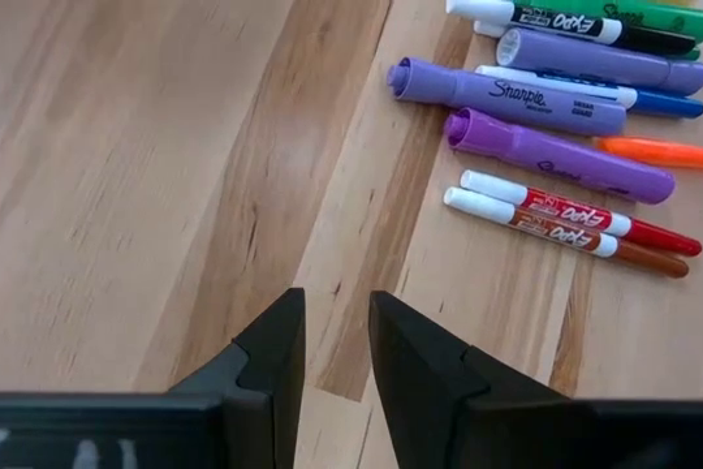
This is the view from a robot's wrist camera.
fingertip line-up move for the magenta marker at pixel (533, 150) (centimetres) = 9.5 right; 2.7 up
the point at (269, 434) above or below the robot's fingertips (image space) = below
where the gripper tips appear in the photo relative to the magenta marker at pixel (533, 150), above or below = below
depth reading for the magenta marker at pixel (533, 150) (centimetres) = 19.5
